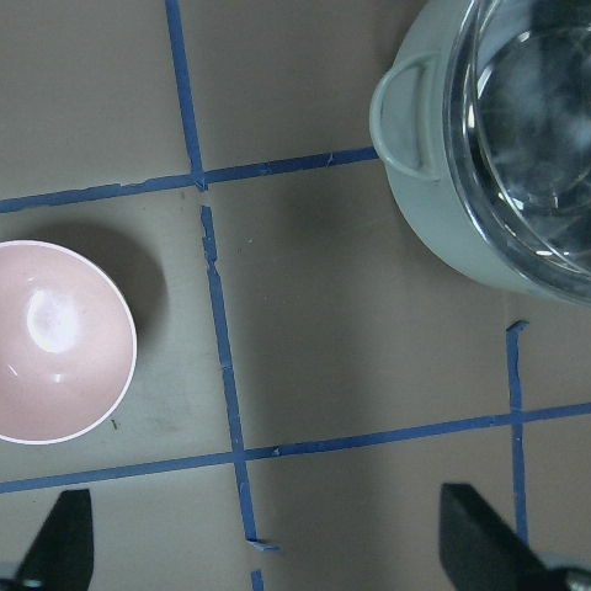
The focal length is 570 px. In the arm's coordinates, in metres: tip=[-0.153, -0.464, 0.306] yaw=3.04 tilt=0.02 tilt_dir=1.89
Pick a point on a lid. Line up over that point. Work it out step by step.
Lid: at (538, 116)
Spot straight below the gripper: (231, 316)
Error right in the image ≈ 0.215 m
Error up in the image ≈ 0.145 m
Image right, in the arm's axes = (cos(yaw), sin(yaw)) = (cos(3.04), sin(3.04)) = (-0.995, 0.101)
Image up, in the arm's axes = (-sin(yaw), cos(yaw)) = (-0.101, -0.995)
Move = error right × image right + error up × image up = 0.215 × (-0.995, 0.101) + 0.145 × (-0.101, -0.995) = (-0.229, -0.123) m
New position = tip + move = (-0.153, -0.464) + (-0.229, -0.123) = (-0.382, -0.587) m
Length of the move = √((-0.229)² + (-0.123)²) = 0.260 m
Lined up before moving (within 0.02 m)? 0.260 ≥ 0.02, so no
